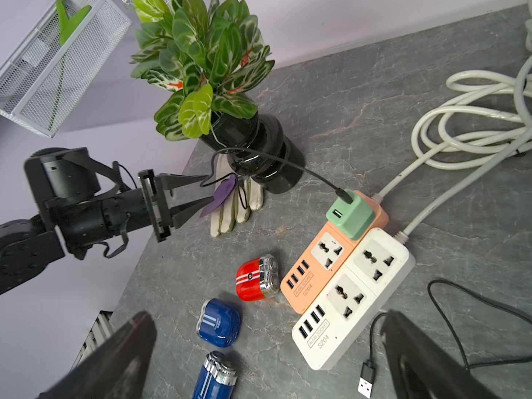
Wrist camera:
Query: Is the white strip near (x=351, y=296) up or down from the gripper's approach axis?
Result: down
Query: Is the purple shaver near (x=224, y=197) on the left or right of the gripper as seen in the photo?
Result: left
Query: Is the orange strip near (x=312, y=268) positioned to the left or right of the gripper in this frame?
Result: right
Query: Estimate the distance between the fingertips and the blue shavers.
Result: ~31.0 cm
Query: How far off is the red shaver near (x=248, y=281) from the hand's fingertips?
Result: ~27.8 cm
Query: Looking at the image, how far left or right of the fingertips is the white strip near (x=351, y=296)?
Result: right 9.3 cm
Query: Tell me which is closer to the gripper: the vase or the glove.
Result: the vase
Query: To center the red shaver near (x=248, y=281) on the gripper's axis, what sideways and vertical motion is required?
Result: left 2.7 cm, then down 18.9 cm
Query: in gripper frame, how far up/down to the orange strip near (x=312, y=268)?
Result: down 13.8 cm
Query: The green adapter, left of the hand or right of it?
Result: right
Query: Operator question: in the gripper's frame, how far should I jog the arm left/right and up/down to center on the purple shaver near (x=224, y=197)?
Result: left 9.0 cm, then down 16.2 cm
